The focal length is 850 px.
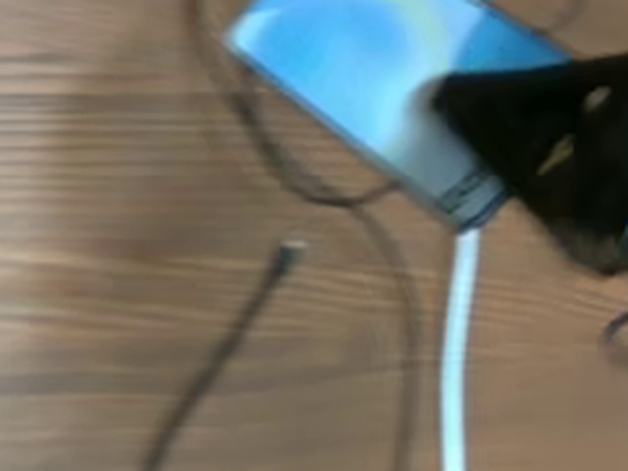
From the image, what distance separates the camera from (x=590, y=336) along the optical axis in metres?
0.847

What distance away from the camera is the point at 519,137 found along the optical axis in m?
0.329

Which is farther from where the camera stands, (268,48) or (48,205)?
(48,205)

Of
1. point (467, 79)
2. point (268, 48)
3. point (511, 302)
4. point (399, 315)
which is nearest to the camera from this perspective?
point (467, 79)

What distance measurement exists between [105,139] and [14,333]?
134 mm

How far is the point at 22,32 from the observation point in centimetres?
49.4

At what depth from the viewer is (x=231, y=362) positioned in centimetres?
56.4

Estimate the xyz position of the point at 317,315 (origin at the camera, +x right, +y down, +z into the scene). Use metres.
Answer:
(0.001, 0.058, 0.622)

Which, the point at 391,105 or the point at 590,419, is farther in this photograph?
the point at 590,419

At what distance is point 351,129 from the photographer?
1.204 ft

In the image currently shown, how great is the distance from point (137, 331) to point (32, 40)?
0.608 ft

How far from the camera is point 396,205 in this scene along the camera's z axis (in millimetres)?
690

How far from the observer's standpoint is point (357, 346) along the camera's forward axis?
644 millimetres

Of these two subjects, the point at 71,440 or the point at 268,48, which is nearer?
the point at 268,48

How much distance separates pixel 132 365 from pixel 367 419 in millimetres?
206

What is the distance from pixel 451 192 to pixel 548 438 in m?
0.513

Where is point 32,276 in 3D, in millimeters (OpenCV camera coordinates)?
(-164, 23, 479)

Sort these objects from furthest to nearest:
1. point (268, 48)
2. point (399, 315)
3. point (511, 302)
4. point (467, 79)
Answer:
point (511, 302) → point (399, 315) → point (268, 48) → point (467, 79)

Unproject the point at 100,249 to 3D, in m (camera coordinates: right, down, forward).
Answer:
(-0.131, 0.009, 0.510)

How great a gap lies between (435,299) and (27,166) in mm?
358

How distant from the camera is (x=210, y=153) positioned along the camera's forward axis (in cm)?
57.5

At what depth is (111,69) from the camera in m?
0.532

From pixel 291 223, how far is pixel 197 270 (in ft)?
0.294
